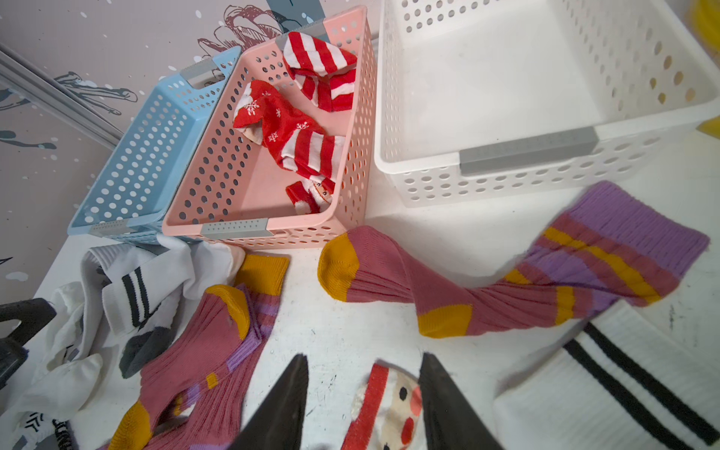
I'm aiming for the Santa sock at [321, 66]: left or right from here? left
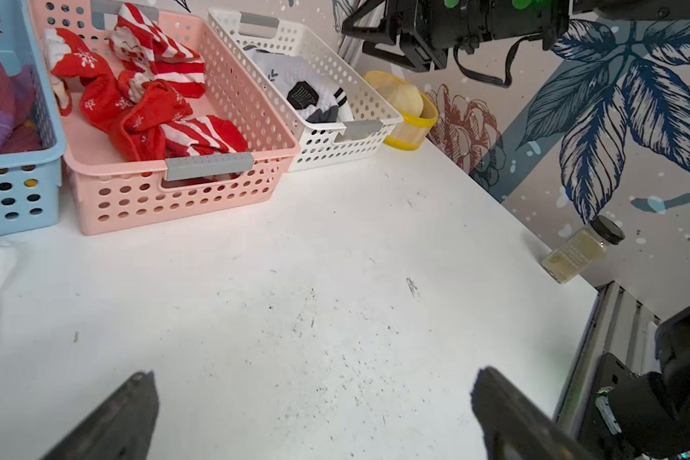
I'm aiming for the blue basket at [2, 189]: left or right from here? left
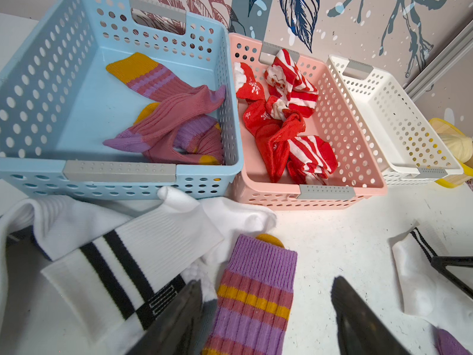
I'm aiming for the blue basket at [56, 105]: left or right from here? left
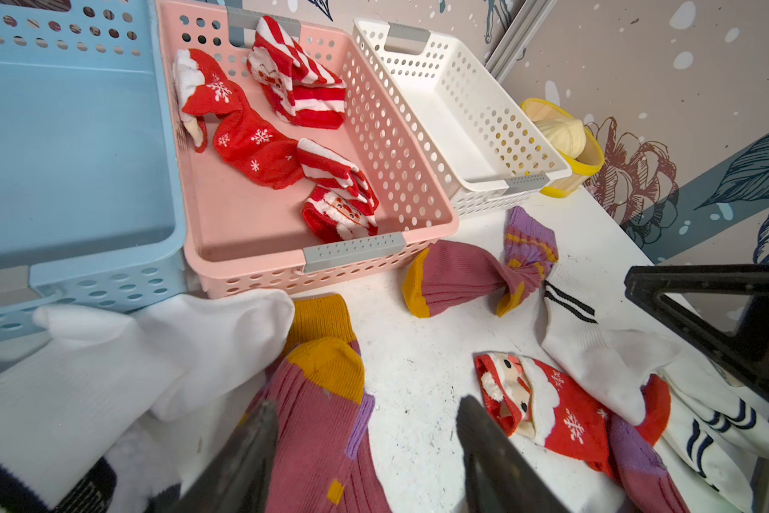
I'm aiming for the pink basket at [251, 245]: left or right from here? left
